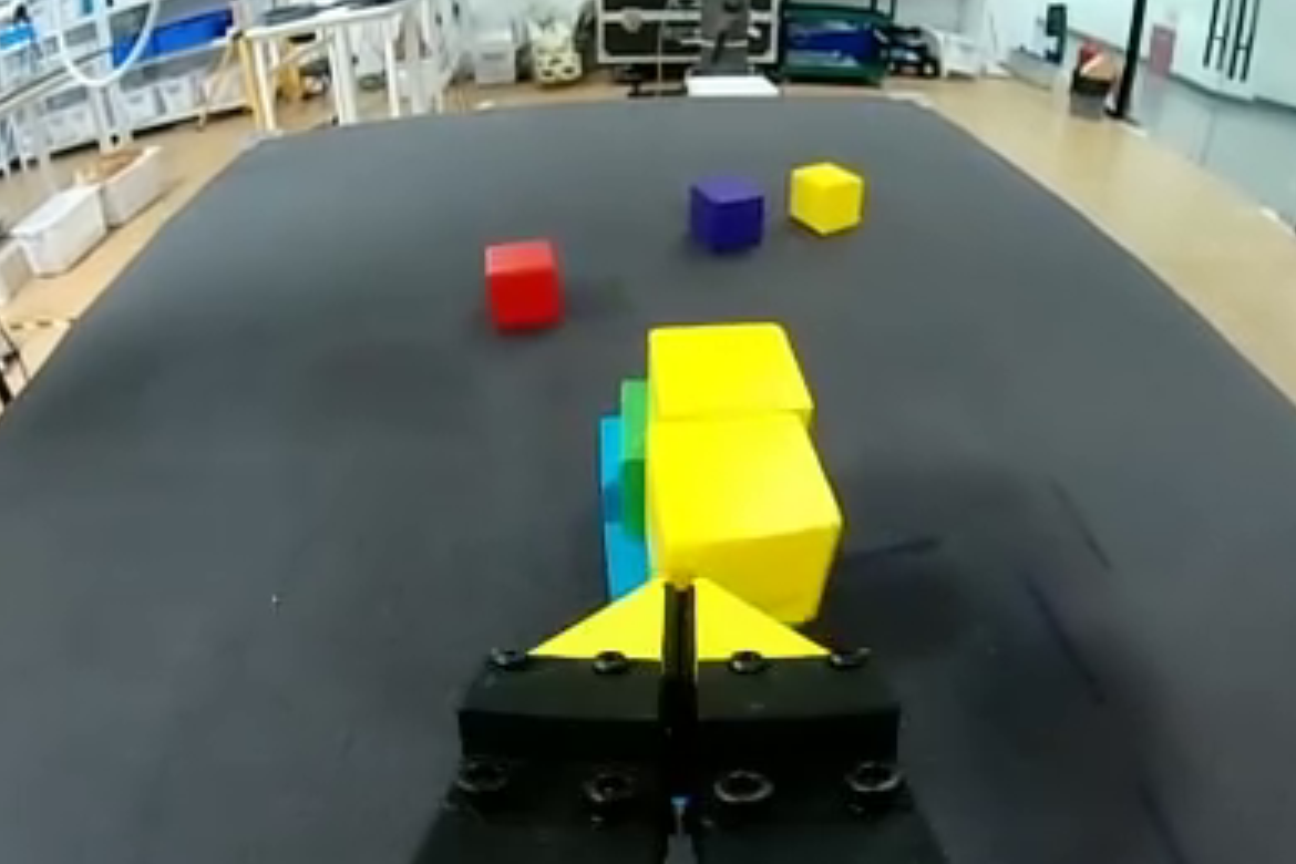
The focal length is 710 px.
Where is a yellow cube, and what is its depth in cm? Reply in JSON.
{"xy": [739, 496], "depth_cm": 11.4}
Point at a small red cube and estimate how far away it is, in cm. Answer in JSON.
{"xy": [520, 270], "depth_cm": 30.4}
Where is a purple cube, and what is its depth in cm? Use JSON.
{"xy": [726, 204], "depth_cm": 36.6}
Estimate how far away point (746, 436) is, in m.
0.126
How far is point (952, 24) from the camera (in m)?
4.235
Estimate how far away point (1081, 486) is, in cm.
23.4
